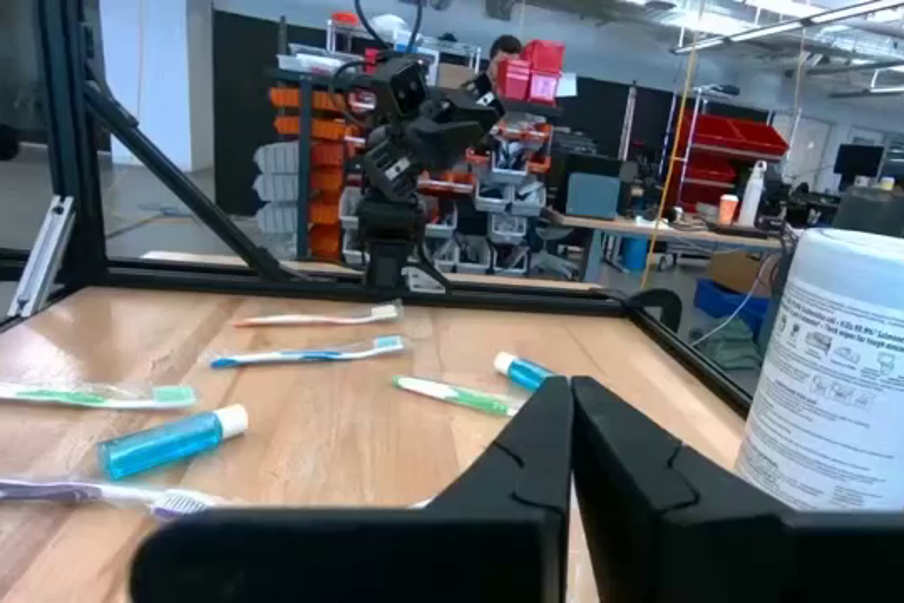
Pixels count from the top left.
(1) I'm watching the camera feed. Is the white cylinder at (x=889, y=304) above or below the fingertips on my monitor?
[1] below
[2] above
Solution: 2
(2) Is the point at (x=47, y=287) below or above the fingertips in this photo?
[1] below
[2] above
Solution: 2
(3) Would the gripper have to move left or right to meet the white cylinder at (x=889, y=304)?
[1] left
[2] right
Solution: 2
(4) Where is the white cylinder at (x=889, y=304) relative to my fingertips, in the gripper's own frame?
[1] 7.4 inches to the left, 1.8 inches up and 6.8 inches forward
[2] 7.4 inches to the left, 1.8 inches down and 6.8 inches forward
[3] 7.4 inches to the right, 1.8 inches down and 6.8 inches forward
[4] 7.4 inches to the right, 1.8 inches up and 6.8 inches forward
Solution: 3
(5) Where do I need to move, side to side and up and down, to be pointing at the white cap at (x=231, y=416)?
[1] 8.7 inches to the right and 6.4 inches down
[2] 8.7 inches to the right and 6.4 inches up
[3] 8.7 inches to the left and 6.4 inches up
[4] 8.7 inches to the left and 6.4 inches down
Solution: 4
